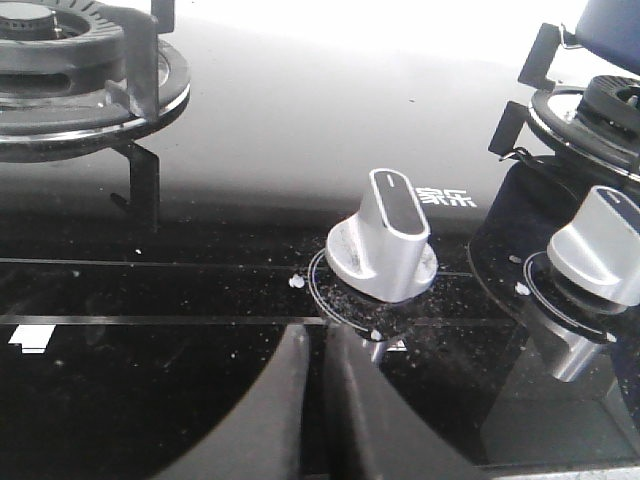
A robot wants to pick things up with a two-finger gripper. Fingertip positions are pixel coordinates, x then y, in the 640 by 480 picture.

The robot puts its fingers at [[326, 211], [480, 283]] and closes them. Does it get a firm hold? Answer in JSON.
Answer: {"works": true}

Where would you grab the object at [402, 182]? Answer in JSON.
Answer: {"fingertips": [[298, 240], [461, 292]]}

